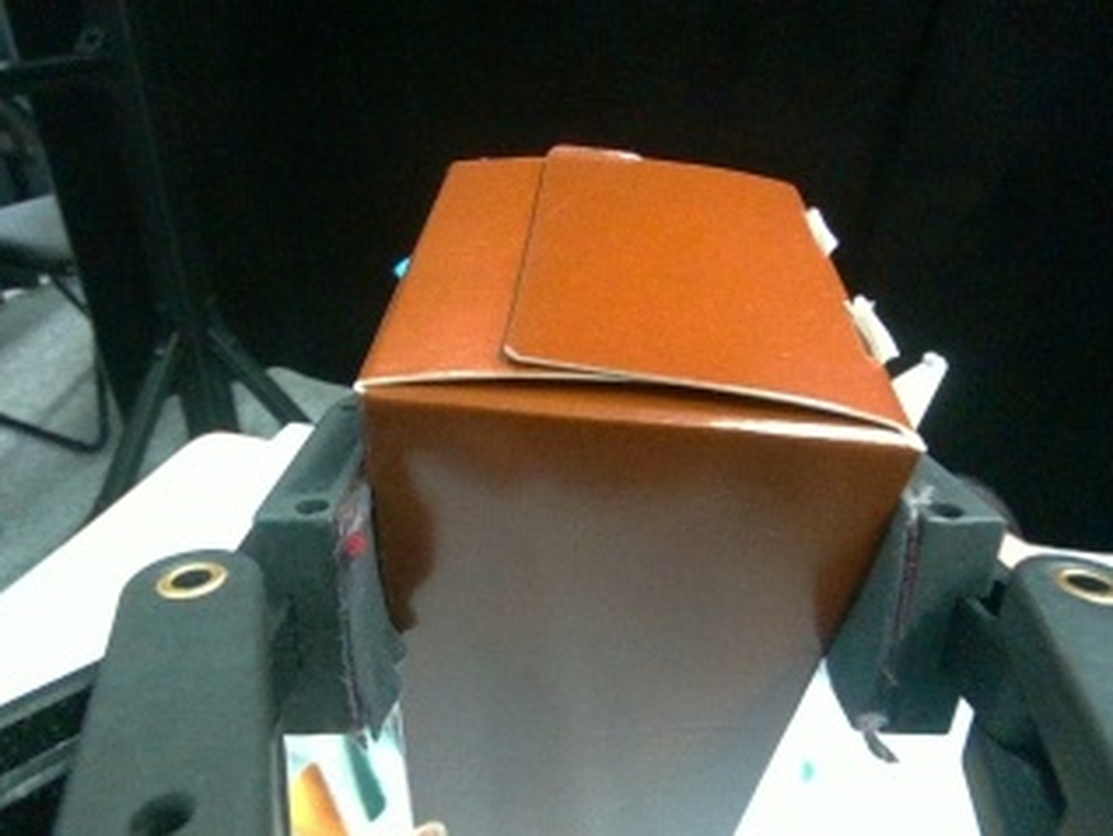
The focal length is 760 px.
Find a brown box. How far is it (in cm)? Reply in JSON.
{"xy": [642, 442], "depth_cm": 7.4}
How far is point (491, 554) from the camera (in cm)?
8.4
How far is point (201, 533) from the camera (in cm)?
51.1
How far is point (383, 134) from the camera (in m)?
1.216
